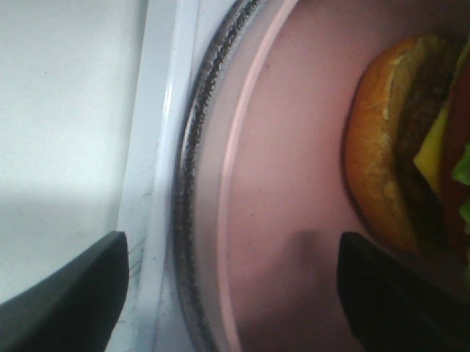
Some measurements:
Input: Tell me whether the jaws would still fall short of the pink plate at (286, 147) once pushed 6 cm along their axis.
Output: no
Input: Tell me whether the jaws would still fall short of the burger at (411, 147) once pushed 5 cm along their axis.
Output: no
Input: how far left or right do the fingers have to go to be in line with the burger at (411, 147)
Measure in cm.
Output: right 6.9
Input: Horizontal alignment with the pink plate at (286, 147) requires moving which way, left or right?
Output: right
